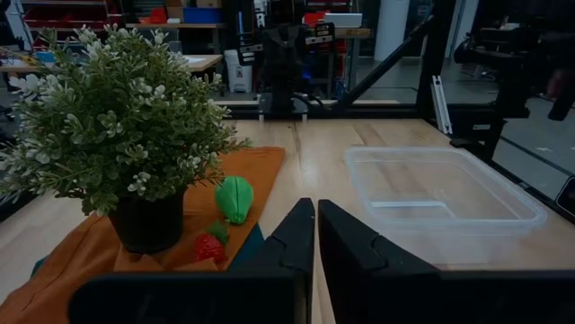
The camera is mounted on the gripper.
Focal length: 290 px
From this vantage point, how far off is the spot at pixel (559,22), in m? ~0.686 meters
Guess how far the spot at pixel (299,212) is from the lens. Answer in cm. ~9.2 centimeters
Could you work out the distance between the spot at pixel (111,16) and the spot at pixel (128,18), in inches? ~7.7 inches
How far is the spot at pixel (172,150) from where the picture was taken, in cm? ~24.4 centimeters
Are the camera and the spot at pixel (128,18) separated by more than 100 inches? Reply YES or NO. YES
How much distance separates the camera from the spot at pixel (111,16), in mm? ~3634 millimeters
